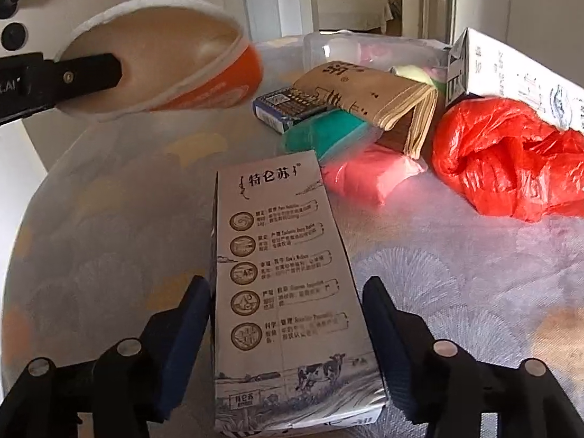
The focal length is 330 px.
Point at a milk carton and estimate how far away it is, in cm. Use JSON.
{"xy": [284, 285], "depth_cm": 10.8}
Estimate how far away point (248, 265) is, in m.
0.12
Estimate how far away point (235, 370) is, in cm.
8.7
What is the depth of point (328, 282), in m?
0.11
